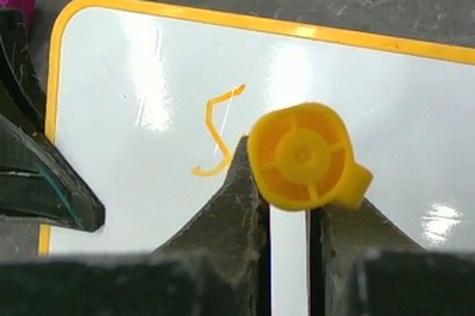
Looking at the yellow marker at <304, 163>, how wide is it?
Answer: 1.7 cm
Compute the depth of the yellow marker at <304, 163> in camera coordinates.
Options: 9.0 cm | 41.0 cm | 19.2 cm
Answer: 9.0 cm
